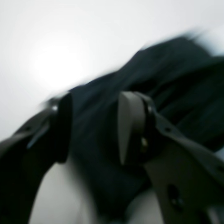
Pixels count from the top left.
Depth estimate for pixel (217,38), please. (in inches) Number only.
13.1
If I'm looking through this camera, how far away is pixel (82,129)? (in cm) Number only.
21.1
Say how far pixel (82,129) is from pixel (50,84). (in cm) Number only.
8.3
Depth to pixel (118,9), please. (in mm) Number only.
309
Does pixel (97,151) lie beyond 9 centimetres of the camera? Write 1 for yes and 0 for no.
1
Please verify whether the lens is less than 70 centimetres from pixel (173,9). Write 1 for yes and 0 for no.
1
